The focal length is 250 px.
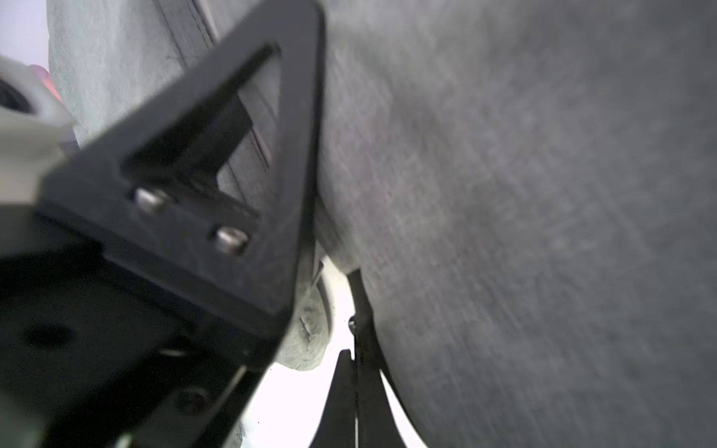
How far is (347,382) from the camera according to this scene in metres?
0.08

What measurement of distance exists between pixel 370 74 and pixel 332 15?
17 millimetres

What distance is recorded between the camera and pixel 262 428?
319 mm

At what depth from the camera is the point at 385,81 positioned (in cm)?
5.7

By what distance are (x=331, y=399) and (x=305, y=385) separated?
16.1cm

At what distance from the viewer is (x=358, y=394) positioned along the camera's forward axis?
0.07 metres

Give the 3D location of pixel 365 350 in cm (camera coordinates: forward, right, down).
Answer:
(8.8, 0.4, 4.2)

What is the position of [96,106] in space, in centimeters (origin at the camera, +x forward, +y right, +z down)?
(23.1, -23.8, -9.9)

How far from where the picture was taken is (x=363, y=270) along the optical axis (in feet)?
0.28

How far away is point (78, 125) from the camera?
0.942 ft

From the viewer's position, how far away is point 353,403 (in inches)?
2.72

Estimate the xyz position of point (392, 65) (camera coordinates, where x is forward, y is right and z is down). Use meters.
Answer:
(0.055, 0.008, -0.032)

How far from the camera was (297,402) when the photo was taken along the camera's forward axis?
0.23 meters

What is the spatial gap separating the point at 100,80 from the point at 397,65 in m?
0.28

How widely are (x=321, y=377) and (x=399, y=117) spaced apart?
0.608ft

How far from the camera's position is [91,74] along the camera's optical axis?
21.7 centimetres
